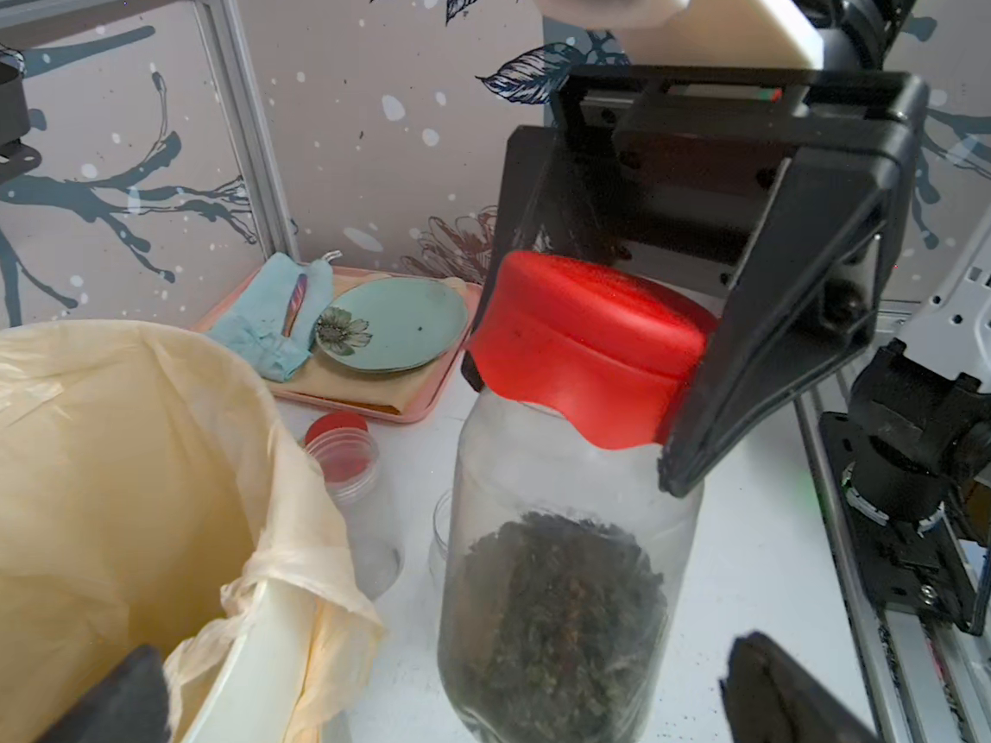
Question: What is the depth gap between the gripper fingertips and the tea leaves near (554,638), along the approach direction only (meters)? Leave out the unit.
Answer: 0.044

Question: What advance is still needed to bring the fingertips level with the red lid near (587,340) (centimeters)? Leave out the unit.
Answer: 5.9

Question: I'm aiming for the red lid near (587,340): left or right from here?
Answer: right

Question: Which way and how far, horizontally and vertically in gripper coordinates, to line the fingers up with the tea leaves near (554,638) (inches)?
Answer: 1.2 to the right, then 2.0 down

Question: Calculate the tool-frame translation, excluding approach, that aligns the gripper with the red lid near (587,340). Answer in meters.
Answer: 0.035 to the right, then 0.026 up

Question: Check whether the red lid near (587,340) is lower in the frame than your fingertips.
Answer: no

